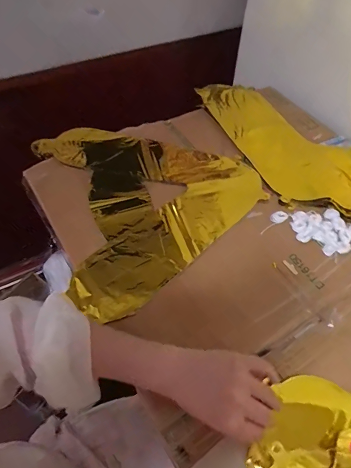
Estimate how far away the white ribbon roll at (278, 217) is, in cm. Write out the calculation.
Edge pixels: (270, 217), (288, 217)
Real span ~ 2.9 cm
Span in pixels = 288 - 270 = 18 px
Focal length ~ 360 px
Depth = focal length * real span / span in pixels = 360 * 2.9 / 18 = 58.0 cm
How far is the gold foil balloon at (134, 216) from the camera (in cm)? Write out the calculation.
Edge pixels: (32, 144), (269, 196)
Real span ~ 40.7 cm
Span in pixels = sqrt((269 - 32)**2 + (196 - 144)**2) = 243 px
Depth = focal length * real span / span in pixels = 360 * 40.7 / 243 = 60.3 cm
